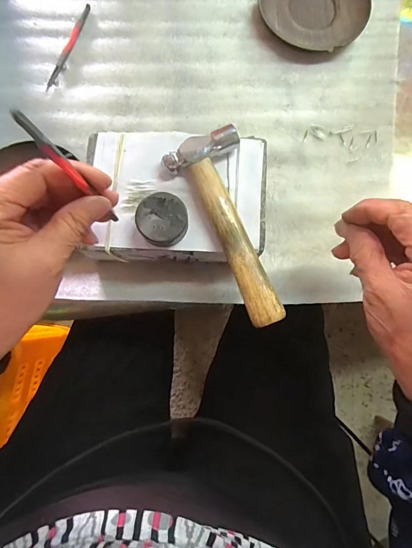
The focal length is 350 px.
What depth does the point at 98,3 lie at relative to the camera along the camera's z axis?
0.36 meters

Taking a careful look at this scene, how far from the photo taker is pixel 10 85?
0.34 metres

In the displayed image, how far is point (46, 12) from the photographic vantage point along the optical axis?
35.2 cm

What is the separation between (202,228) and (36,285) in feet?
0.41

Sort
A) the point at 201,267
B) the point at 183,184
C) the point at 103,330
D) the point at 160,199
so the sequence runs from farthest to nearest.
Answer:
the point at 103,330
the point at 201,267
the point at 183,184
the point at 160,199

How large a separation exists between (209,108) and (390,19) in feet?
0.73

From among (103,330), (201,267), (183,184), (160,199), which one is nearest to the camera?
(160,199)

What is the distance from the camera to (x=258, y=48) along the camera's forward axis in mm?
354

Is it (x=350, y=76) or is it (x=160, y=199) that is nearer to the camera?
(x=160, y=199)

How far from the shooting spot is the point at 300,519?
1.057 ft

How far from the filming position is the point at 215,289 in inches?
12.48

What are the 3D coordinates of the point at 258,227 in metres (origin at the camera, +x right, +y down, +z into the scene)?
(0.041, -0.037, 0.272)

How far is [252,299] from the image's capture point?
252mm

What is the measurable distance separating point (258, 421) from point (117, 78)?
0.41 metres

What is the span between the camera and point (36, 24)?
0.35m

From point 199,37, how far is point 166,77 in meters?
0.06

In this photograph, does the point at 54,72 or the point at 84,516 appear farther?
the point at 54,72

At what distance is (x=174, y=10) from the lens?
0.35 meters

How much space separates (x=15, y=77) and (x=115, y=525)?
16.14 inches

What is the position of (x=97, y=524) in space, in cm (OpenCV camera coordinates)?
(-7.9, 18.2, 26.2)

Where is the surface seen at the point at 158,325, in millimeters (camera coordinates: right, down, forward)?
(-57, 61, 417)

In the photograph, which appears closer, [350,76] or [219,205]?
[219,205]

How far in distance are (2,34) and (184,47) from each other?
0.19 m
